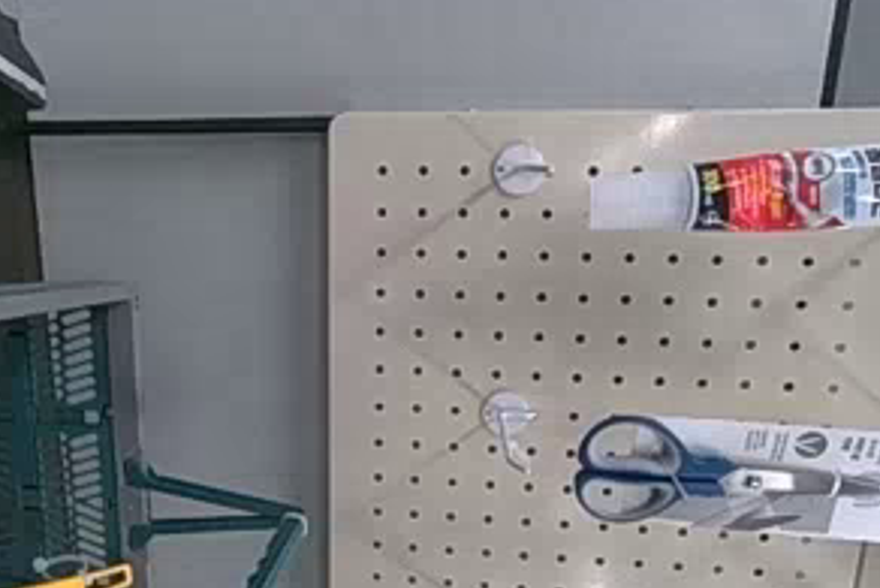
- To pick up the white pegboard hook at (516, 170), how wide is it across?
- Probably around 34 mm.
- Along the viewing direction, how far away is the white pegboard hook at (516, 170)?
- It's 449 mm away.
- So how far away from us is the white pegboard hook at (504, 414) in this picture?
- Its depth is about 484 mm.
